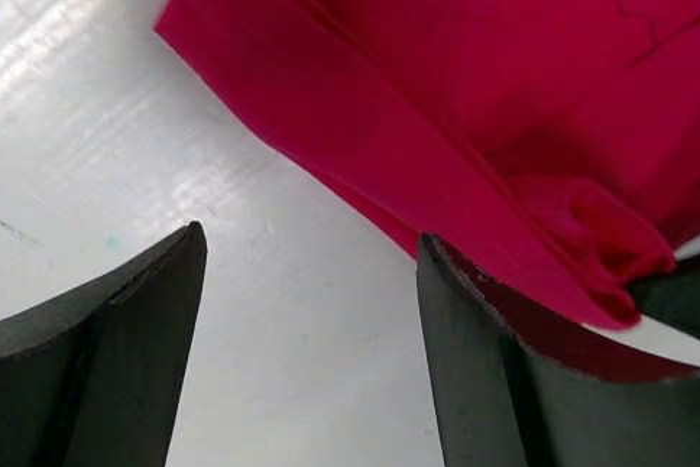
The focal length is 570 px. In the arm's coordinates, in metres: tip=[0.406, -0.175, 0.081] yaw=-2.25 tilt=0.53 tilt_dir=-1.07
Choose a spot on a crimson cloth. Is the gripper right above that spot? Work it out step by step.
Crimson cloth: at (528, 55)
Where the gripper would land: (280, 159)
Error right in the image ≈ 0.095 m
Error up in the image ≈ 0.034 m
Image right, in the arm's axes = (cos(yaw), sin(yaw)) = (cos(-2.25), sin(-2.25)) = (-0.628, -0.778)
Image up, in the arm's axes = (-sin(yaw), cos(yaw)) = (0.778, -0.628)
Move = error right × image right + error up × image up = 0.095 × (-0.628, -0.778) + 0.034 × (0.778, -0.628) = (-0.033, -0.095) m
Target = tip + move = (0.406, -0.175) + (-0.033, -0.095) = (0.373, -0.270) m
Distance to move = √((-0.033)² + (-0.095)²) = 0.101 m
Lined up (within 0.02 m)? 0.101 ≥ 0.02, so no
